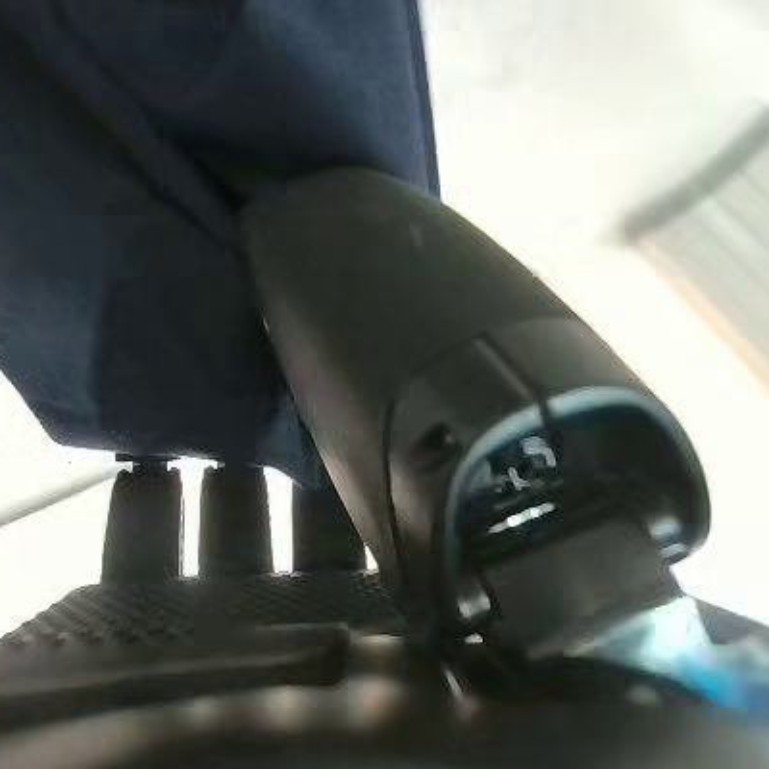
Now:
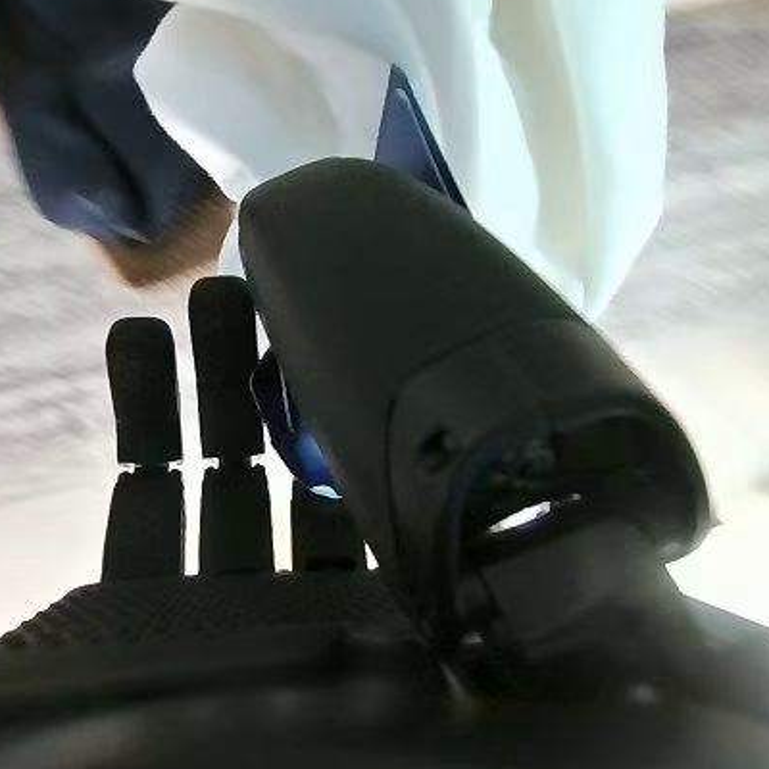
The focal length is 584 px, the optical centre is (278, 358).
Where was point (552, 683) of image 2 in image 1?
on the gripper
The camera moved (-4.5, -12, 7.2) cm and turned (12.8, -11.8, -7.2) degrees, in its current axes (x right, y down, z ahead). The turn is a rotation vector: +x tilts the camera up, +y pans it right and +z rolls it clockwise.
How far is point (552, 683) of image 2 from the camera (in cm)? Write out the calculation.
In image 1: it moves with the camera, so can't triangulate
Depth: about 4.5 cm
